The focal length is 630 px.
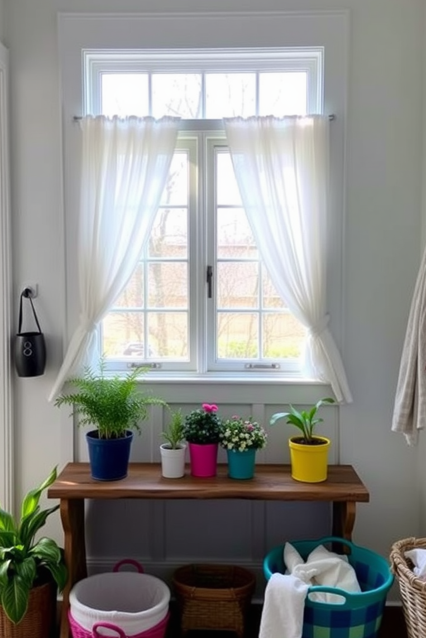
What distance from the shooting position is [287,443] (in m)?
2.73

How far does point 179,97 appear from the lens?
277 cm

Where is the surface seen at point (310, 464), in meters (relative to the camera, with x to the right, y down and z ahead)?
(0.38, 0.57, 2.46)

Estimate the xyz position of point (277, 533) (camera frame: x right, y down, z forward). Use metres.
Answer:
(0.28, 0.94, 2.76)

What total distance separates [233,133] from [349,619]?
6.20 ft

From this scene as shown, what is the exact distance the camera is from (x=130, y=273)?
2667 mm

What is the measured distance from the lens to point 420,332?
2323 mm

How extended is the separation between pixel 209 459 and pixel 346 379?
0.68m

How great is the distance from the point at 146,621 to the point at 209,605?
38 centimetres

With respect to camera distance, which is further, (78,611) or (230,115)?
(230,115)

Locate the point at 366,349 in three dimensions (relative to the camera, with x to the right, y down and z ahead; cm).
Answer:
(66, 13, 270)

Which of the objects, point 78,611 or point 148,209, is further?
point 148,209

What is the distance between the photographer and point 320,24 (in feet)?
8.60

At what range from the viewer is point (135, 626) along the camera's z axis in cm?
214

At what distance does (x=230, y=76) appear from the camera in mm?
2759

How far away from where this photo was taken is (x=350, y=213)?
2.67m

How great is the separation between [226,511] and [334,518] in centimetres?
46

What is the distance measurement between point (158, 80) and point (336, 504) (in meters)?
1.99

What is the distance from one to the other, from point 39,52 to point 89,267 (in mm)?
949

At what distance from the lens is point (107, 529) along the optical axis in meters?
2.78
